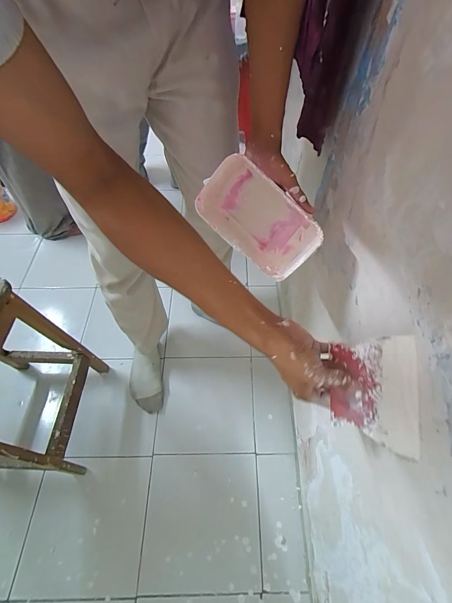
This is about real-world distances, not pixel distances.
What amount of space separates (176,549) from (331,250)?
828mm

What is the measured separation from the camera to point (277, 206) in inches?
19.80

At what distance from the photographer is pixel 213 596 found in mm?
716

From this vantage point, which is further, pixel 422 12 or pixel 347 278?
pixel 347 278

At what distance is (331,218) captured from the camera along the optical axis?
0.558 m

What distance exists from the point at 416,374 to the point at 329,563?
20.68 inches

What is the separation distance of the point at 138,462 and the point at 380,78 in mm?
999

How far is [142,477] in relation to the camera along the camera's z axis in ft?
2.794

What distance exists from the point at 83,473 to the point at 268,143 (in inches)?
37.51

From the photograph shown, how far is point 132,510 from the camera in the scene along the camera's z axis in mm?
809

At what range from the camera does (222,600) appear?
71.1cm

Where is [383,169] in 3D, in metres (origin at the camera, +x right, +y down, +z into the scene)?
(0.193, -0.161, 0.361)

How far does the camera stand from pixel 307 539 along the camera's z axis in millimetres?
722

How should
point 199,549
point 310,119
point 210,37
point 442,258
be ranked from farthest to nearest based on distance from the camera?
1. point 199,549
2. point 310,119
3. point 210,37
4. point 442,258

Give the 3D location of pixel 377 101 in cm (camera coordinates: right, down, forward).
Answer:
(19.6, -25.8, 38.1)

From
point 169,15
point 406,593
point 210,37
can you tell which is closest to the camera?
point 406,593

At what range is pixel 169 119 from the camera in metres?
0.559

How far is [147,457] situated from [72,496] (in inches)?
8.93

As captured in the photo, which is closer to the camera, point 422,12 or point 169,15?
point 422,12

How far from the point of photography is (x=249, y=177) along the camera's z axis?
0.494 m

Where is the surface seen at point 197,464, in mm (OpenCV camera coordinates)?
(-80, 474, 872)

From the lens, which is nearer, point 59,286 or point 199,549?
point 199,549

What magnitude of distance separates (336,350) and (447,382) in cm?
13.5
